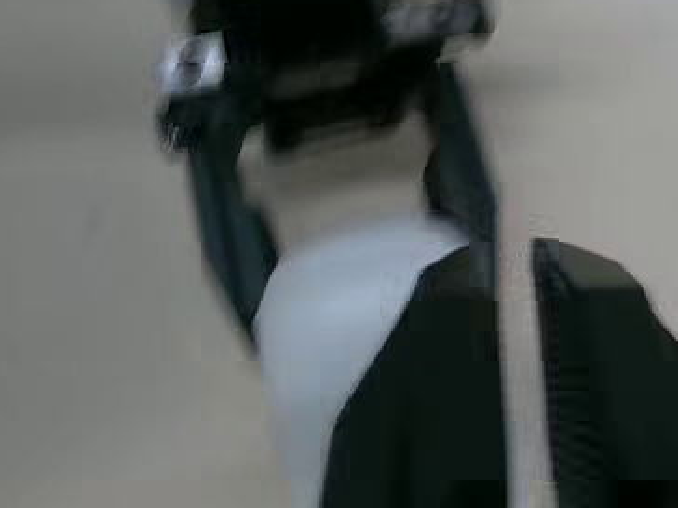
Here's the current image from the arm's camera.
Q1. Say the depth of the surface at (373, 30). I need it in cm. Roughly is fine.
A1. ~16 centimeters

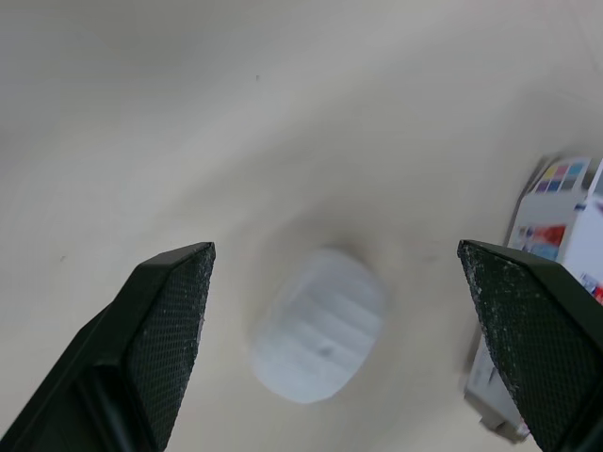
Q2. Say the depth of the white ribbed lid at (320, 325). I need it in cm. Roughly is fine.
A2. ~15 centimeters

